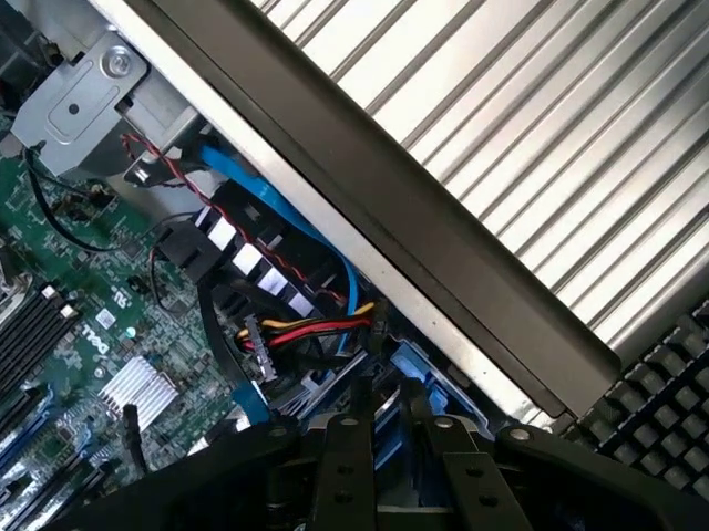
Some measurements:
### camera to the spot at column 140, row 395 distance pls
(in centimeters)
32.9 centimeters

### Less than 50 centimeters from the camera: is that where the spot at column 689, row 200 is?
yes

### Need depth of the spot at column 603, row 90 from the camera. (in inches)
13.4 inches

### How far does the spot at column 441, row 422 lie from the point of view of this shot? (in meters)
0.113 meters

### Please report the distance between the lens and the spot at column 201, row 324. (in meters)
0.336 meters

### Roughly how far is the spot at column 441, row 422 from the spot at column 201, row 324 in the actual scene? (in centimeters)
26.4 centimeters

